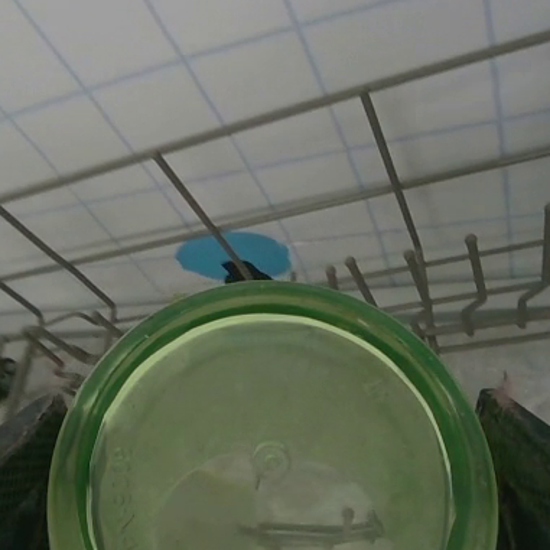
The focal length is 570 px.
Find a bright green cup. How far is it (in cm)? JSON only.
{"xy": [269, 422], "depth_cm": 8.9}
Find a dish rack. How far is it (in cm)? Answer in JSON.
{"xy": [487, 313], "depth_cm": 33.0}
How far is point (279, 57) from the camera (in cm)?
26.8
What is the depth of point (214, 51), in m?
0.272
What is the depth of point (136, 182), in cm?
36.4
